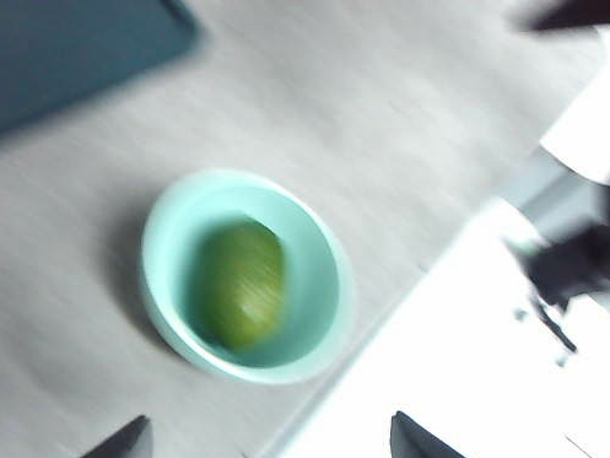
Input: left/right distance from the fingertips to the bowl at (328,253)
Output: 3.2 centimetres to the right.
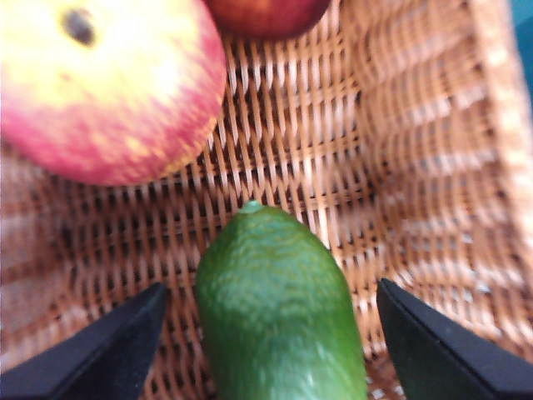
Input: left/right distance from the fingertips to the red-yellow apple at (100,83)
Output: 4.3 centimetres to the left.
